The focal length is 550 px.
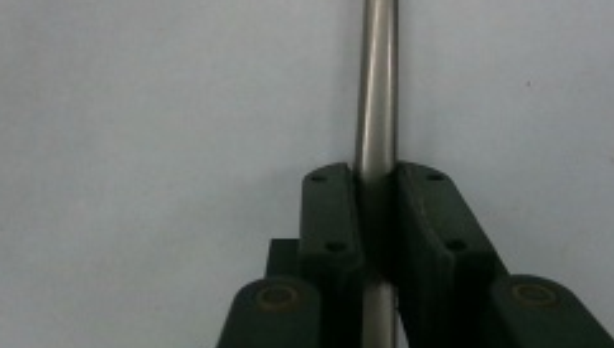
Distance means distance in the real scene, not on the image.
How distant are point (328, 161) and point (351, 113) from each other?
0.40 inches

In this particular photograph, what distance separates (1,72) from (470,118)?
90 millimetres

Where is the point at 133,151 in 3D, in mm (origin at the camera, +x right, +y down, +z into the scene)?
(-33, -4, 108)

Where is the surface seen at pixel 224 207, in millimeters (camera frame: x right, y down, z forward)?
(-16, 6, 109)

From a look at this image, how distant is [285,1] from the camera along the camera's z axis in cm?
10.3

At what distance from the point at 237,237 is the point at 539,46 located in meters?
0.069

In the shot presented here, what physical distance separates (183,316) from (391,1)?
0.242ft

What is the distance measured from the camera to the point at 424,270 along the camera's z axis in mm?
73

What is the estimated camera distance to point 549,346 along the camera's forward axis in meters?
0.056

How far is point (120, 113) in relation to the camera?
10.7cm

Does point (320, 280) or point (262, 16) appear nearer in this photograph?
point (320, 280)

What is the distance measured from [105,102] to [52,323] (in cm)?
4.6

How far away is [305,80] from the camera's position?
10.5cm

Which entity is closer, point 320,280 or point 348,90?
point 320,280

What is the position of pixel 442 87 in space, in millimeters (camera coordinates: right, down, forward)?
(26, -17, 105)

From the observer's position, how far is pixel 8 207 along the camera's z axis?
11.0 centimetres

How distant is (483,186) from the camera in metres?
0.107

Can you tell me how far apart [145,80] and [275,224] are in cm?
3.7

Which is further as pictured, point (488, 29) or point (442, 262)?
point (488, 29)

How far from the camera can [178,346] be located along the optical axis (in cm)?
11.3

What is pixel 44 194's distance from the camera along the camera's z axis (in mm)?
110
